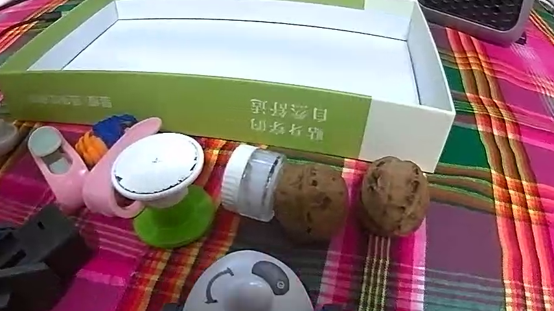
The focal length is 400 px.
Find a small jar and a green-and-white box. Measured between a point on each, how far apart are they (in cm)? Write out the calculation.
Small jar: pixel (251, 173), depth: about 14.3 cm
Green-and-white box: pixel (305, 67), depth: about 23.1 cm
Offset in the image plane: about 8.3 cm
Depth offset = 23.1 - 14.3 = 8.8 cm
Total distance = sqrt(offset in the image plane^2 + depth offset^2) = sqrt(8.3^2 + 8.8^2) = 12.1 cm
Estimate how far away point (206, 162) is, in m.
0.180
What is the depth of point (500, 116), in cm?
20.4
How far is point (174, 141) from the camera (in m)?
0.143
